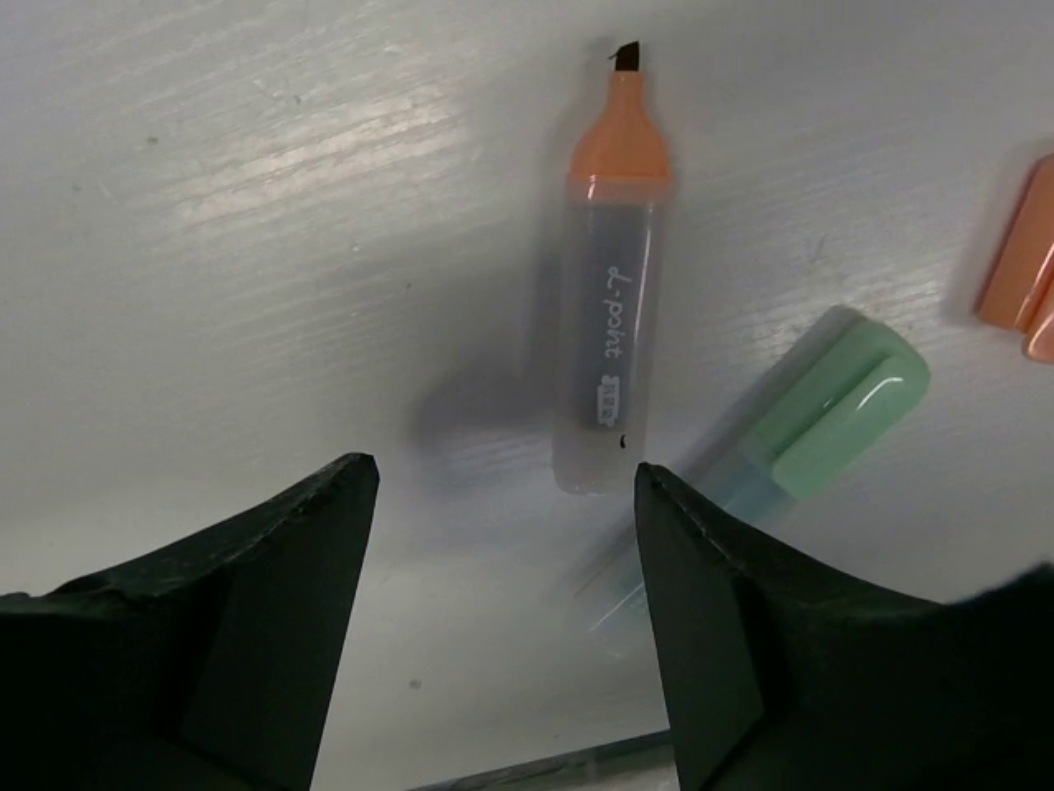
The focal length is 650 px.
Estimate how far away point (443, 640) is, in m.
0.20
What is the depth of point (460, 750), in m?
0.22
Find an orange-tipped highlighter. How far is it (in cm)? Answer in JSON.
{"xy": [620, 180], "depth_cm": 13.8}
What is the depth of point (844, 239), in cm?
15.3
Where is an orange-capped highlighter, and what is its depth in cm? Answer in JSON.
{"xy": [1018, 295], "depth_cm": 14.8}
